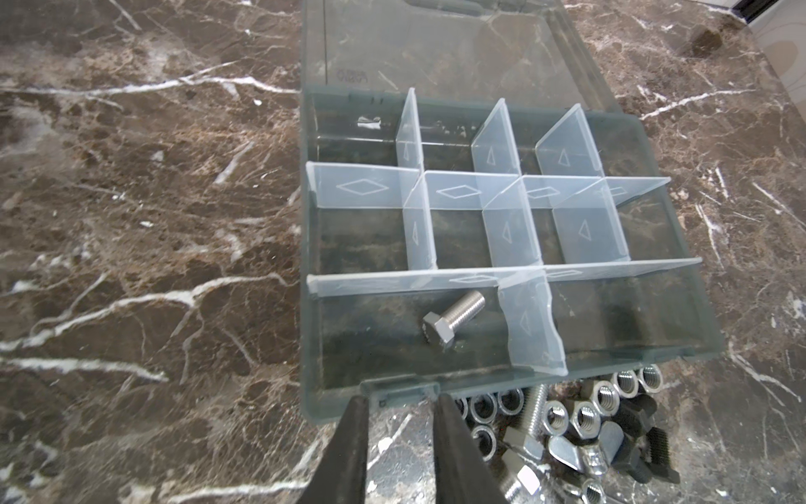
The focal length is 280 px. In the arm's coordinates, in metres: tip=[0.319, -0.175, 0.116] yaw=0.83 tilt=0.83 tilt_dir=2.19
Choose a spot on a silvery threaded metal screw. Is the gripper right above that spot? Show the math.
Silvery threaded metal screw: pixel (440, 326)
Where the gripper would land: (363, 386)
Error right in the picture ≈ 0.048 m
Error up in the picture ≈ 0.035 m
Picture right, in the arm's axes = (cos(yaw), sin(yaw)) = (cos(0.83), sin(0.83)) = (0.675, 0.738)
Picture up, in the arm's axes = (-sin(yaw), cos(yaw)) = (-0.738, 0.675)
Move = error right · picture right + error up · picture up = 0.048 · (0.675, 0.738) + 0.035 · (-0.738, 0.675) = (0.007, 0.059) m
Goal = tip + move = (0.319, -0.175) + (0.007, 0.059) = (0.326, -0.116) m
Distance to move = √(0.007² + 0.059²) = 0.059 m
Lined up (within 0.02 m)? 0.059 ≥ 0.02, so no
